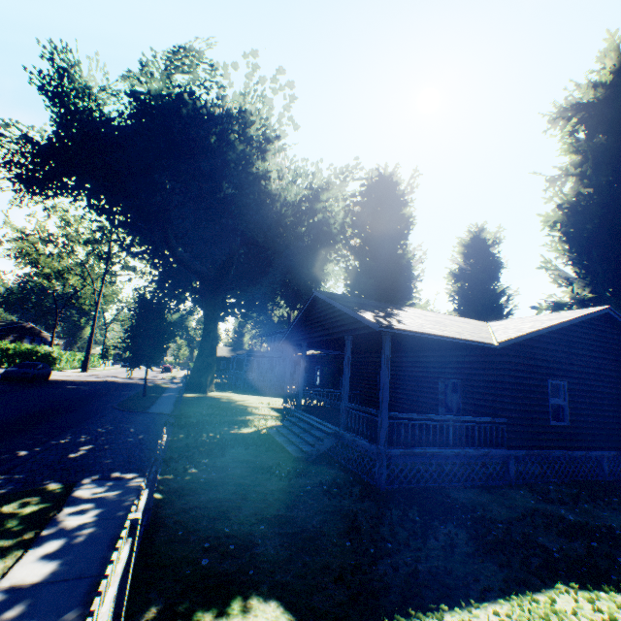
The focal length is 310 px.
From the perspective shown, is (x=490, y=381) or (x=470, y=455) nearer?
(x=470, y=455)

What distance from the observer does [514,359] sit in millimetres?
11094

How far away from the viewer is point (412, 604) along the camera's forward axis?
4309 millimetres

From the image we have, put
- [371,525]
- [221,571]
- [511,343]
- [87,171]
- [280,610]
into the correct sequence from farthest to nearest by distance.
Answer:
[87,171]
[511,343]
[371,525]
[221,571]
[280,610]

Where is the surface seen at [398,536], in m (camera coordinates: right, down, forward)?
(1.75, 4.48, 6.17)

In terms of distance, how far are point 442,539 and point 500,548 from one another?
40.3 inches

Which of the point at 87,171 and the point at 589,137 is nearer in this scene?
the point at 589,137

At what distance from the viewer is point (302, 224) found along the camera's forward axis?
2331 cm

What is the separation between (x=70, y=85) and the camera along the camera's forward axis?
2603 cm

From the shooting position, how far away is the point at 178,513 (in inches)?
246

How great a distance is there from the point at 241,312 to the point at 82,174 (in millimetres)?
22080

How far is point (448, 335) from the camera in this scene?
9.60 m

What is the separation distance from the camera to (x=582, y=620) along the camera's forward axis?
4.32m

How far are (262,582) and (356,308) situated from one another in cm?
815

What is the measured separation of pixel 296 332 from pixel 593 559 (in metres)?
13.8

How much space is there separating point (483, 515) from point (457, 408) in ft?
53.7

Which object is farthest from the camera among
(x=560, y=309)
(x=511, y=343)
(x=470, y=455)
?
(x=560, y=309)

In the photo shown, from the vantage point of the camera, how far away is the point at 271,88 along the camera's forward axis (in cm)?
2603

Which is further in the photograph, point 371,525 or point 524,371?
point 524,371

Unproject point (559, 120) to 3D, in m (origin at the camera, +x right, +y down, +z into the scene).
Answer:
(17.70, -13.49, 22.08)

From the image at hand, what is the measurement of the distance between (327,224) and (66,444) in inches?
892

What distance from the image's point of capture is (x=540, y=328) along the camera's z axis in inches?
430

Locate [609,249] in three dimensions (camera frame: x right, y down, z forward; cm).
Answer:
(1725, -349, 1789)
